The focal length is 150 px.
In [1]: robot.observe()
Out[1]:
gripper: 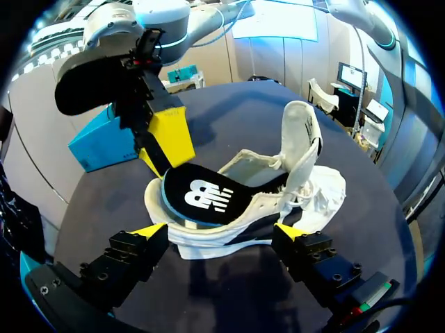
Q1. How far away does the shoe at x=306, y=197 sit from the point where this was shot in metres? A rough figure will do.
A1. 0.13m.

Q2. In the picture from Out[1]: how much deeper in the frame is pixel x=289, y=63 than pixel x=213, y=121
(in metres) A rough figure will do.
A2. 1.09m.

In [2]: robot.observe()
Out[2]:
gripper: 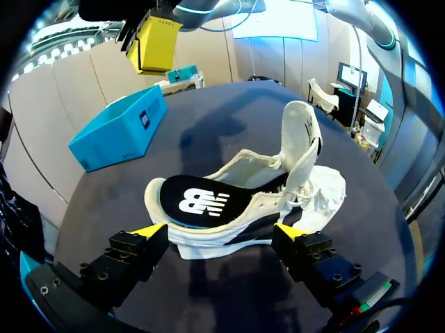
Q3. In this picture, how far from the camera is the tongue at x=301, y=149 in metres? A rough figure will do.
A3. 0.12m.

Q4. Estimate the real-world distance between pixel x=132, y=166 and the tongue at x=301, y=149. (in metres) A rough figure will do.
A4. 0.41m.

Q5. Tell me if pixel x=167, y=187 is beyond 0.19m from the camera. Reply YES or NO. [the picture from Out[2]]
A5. NO.

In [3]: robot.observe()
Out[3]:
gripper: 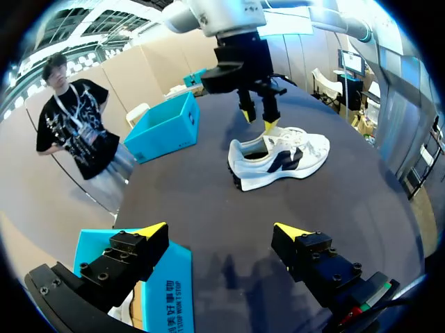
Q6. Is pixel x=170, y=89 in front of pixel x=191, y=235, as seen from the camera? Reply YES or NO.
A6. NO.

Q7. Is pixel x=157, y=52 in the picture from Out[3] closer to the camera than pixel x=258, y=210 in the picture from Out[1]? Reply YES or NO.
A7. NO.

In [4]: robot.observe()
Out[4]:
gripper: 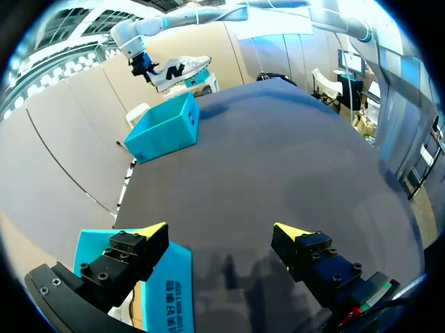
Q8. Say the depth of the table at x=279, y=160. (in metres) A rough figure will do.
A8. 0.40m.

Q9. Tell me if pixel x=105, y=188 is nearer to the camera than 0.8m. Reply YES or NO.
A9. NO.

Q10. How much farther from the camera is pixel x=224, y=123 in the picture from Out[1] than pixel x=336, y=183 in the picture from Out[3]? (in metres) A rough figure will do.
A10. 0.15m.

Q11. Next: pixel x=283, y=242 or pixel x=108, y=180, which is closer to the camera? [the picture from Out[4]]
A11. Pixel x=283, y=242.

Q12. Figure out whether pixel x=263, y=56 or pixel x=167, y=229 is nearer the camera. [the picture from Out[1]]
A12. Pixel x=167, y=229.

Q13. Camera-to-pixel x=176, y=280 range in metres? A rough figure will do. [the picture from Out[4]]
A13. 0.20m.

